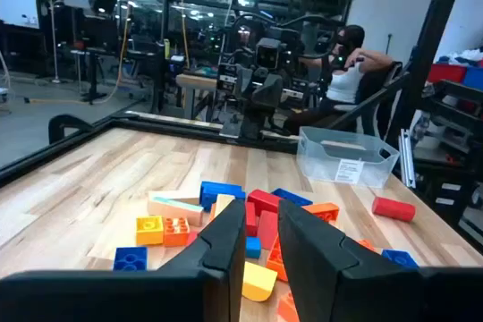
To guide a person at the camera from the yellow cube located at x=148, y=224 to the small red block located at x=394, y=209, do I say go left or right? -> Right
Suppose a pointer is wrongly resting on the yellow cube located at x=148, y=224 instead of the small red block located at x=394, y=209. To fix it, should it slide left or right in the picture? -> Right
